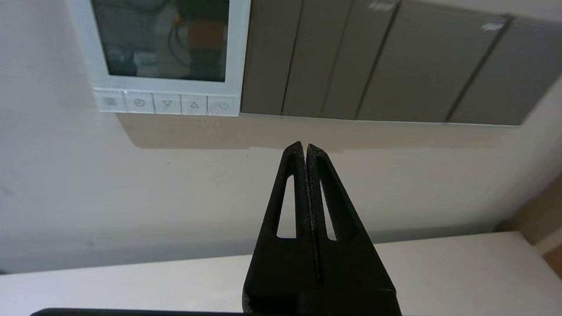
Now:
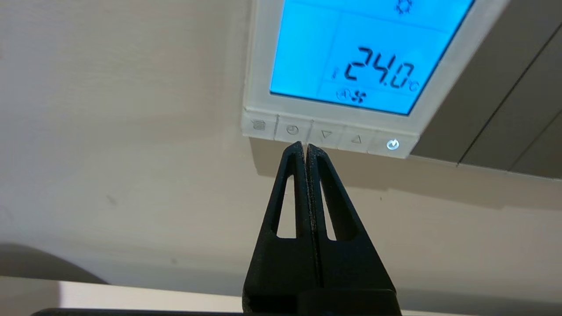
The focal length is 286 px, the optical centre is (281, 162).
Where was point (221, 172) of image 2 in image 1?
[103, 149]
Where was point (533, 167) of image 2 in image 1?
[337, 112]
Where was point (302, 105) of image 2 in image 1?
[139, 81]
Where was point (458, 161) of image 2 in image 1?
[280, 114]
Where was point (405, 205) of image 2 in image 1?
[270, 159]
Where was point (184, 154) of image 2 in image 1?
[64, 137]
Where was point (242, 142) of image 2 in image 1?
[111, 120]
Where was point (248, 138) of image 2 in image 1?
[112, 114]
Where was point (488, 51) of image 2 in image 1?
[262, 28]
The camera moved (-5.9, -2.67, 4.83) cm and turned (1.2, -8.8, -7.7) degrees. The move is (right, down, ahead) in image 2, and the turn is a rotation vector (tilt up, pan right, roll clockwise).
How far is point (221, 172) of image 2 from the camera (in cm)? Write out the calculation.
Same point in image 1: (103, 149)
Lens distortion: small
Without the rotation = (103, 149) rotated by (-1.2, 8.8, 7.7) degrees = (162, 137)
Disparity in x = 162 - 221 = -59 px
Pixels from centre = 162 - 281 = -119 px
Depth = (focal length * move right - pixels from centre * move ahead) / disparity = (286 * (-5.9) - (-119) * 4.83) / (-59) = (-1687.4 - (-574.77)) / (-59) = -1112.63 / (-59) = 18.9 cm
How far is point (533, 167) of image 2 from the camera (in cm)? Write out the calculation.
Same point in image 1: (337, 112)
Lens distortion: small
Without the rotation = (337, 112) rotated by (-1.2, 8.8, 7.7) degrees = (390, 127)
Disparity in x = 390 - 533 = -143 px
Pixels from centre = 390 - 281 = 109 px
Depth = (focal length * move right - pixels from centre * move ahead) / disparity = (286 * (-5.9) - 109 * 4.83) / (-143) = (-1687.4 - 526.47) / (-143) = -2213.87 / (-143) = 15.5 cm
